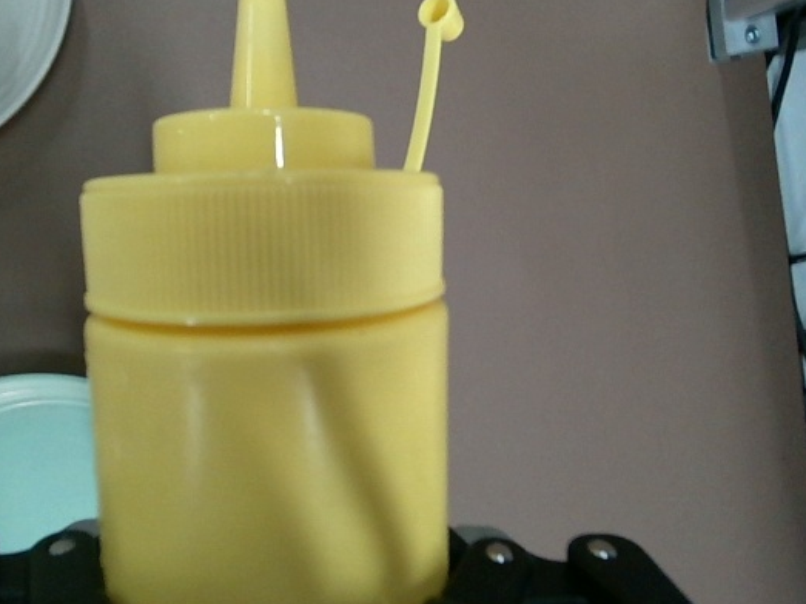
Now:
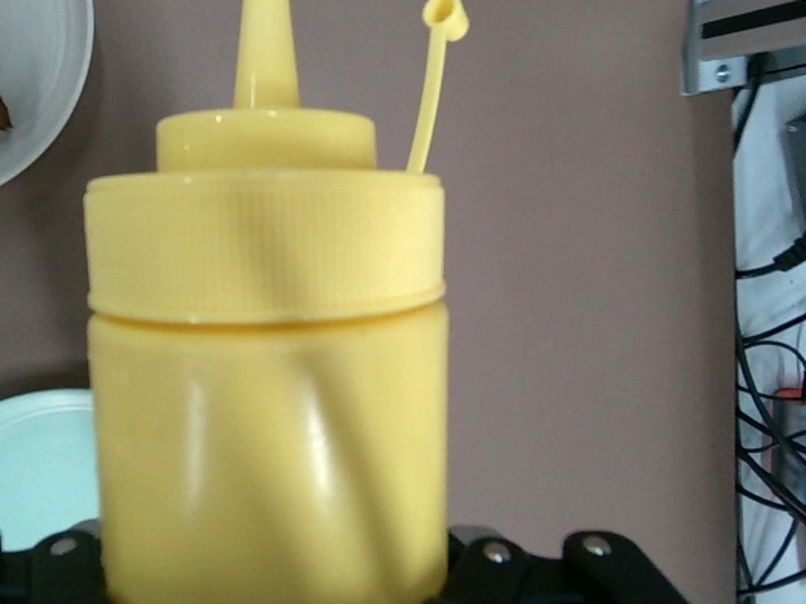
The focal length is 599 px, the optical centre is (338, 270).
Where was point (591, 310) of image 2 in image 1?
[627, 298]
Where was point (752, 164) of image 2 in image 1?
[795, 136]
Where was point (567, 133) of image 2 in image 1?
[587, 101]
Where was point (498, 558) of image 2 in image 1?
on the gripper
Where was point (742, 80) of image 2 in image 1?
[774, 43]
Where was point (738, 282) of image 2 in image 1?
[794, 268]
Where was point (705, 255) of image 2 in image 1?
[751, 236]
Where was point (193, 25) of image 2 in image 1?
out of view
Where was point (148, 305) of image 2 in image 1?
moved
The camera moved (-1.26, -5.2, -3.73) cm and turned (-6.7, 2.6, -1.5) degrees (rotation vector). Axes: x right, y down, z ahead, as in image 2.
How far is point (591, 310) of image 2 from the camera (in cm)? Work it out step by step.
In image 1: (627, 298)
Lens distortion: small
Corrected for the turn = (627, 298) rotated by (6.7, -2.6, 1.5) degrees = (594, 235)
Parallax in y = 235 − 310 = -75 px
Pixels from centre = 235 − 270 = -35 px
Depth = (focal length × move down − pixels from centre × move ahead) ÷ parallax = (599 × (-5.2) − (-35) × (-3.73)) ÷ (-75) = (-3114.8 − 130.55) ÷ (-75) = -3245.35 ÷ (-75) = 43.3 cm
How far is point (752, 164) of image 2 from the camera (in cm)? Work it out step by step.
In image 1: (795, 136)
Lens distortion: small
Corrected for the turn = (795, 136) rotated by (6.7, -2.6, 1.5) degrees = (771, 78)
Parallax in y = 78 − 164 = -86 px
Pixels from centre = 78 − 270 = -192 px
Depth = (focal length × move down − pixels from centre × move ahead) ÷ parallax = (599 × (-5.2) − (-192) × (-3.73)) ÷ (-86) = (-3114.8 − 716.16) ÷ (-86) = -3830.96 ÷ (-86) = 44.5 cm
